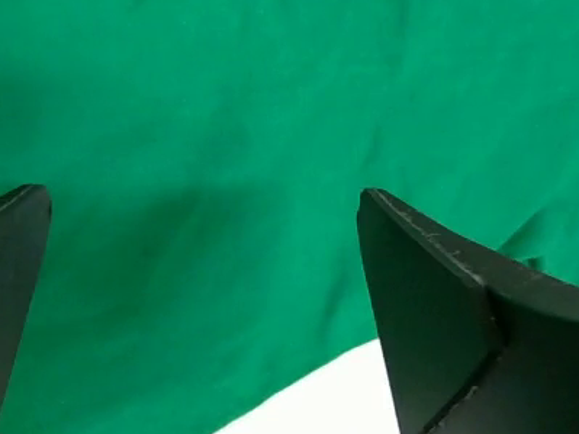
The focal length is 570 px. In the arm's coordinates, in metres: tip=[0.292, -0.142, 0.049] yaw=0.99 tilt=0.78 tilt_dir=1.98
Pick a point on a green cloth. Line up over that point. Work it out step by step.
Green cloth: at (211, 10)
Going straight down, the gripper lands at: (147, 161)
Error right in the image ≈ 0.022 m
Error up in the image ≈ 0.047 m
Image right, in the arm's axes = (cos(yaw), sin(yaw)) = (cos(0.99), sin(0.99)) = (0.549, 0.836)
Image up, in the arm's axes = (-sin(yaw), cos(yaw)) = (-0.836, 0.549)
Move = error right * image right + error up * image up = 0.022 * (0.549, 0.836) + 0.047 * (-0.836, 0.549) = (-0.027, 0.044) m
Target = tip + move = (0.292, -0.142) + (-0.027, 0.044) = (0.265, -0.098) m
Distance to move = sqrt((-0.027)^2 + 0.044^2) = 0.052 m
Lined up to begin with (within 0.02 m)? 0.052 >= 0.02, so no
